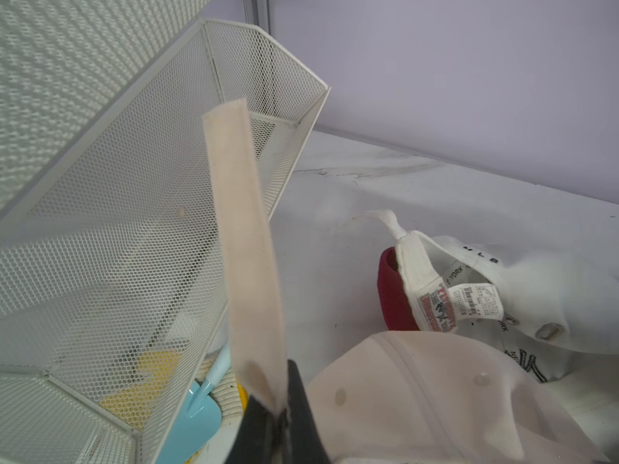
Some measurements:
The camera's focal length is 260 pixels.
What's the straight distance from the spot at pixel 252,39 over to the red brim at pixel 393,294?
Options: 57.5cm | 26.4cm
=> 26.4cm
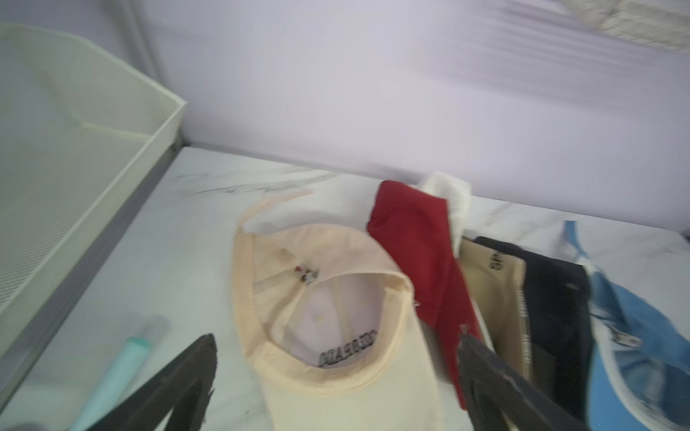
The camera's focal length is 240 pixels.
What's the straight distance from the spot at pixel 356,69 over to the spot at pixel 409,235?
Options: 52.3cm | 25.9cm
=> 25.9cm
